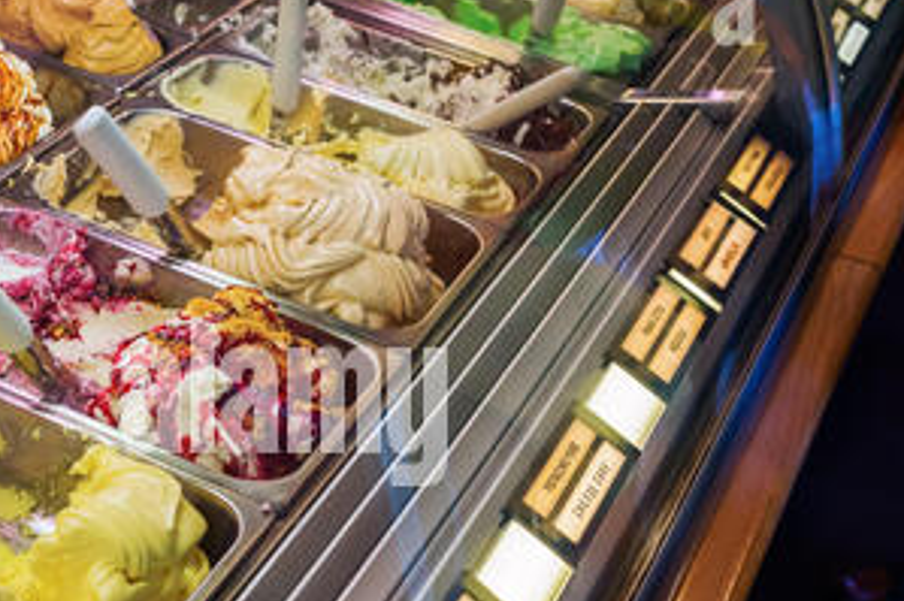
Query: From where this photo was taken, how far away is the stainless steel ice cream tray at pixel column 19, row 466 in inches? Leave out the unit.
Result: 41.2
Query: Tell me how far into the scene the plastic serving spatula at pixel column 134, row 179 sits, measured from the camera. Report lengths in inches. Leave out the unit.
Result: 41.9
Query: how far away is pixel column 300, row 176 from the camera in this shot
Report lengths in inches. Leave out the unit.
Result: 46.2
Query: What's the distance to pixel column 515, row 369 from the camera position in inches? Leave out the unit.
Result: 40.6
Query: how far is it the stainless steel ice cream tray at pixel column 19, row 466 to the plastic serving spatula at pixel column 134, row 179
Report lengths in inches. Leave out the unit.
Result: 7.5
